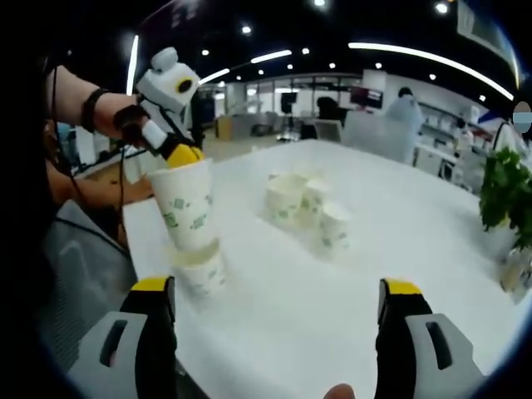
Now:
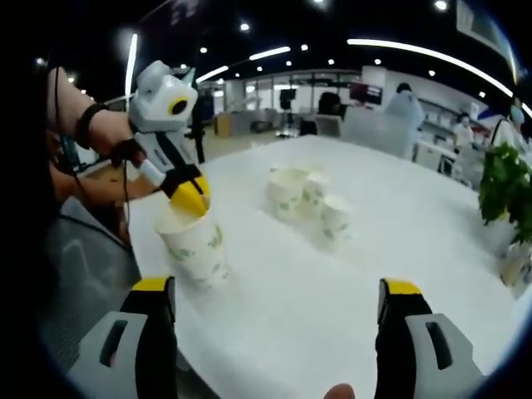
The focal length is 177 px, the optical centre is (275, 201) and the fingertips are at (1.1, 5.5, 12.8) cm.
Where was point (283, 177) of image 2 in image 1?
[282, 184]
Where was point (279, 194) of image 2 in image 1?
[278, 201]
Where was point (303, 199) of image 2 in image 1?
[302, 206]
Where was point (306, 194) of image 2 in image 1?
[305, 201]
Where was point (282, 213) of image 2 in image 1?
[281, 220]
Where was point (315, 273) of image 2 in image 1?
[313, 282]
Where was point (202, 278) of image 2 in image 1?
[199, 284]
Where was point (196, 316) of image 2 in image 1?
[193, 321]
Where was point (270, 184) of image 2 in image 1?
[269, 192]
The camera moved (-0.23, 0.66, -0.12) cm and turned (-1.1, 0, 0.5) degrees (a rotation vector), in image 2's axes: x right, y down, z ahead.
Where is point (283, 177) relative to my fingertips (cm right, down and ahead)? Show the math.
In image 1: (282, 184)
Lens distortion: small
With the camera's turn undone = (282, 184) rotated by (1.1, 0, -0.5) degrees = (282, 181)
Shift in y = 181 - 177 = 4 px, too small to triangulate
Depth by eye ≈ 33.7 cm
Right of the camera ≈ 1.7 cm
Down from the camera ≈ -4.7 cm
Offset = (right, down, depth) - fingertips = (1.7, -4.7, 33.7) - (1.1, 5.5, 12.8) = (0.6, -10.2, 20.9) cm
Between the fingers? no
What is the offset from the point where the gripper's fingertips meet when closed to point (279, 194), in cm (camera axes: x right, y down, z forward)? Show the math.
In image 1: (278, 201)
Lens distortion: small
With the camera's turn undone = (278, 201) rotated by (1.1, 0, -0.5) degrees = (278, 198)
Shift in y = 198 - 194 = 4 px, too small to triangulate
Depth by eye ≈ 32.5 cm
Right of the camera ≈ 0.8 cm
Down from the camera ≈ -1.5 cm
Offset = (right, down, depth) - fingertips = (0.8, -1.5, 32.5) - (1.1, 5.5, 12.8) = (-0.3, -7.0, 19.7) cm
Between the fingers? no
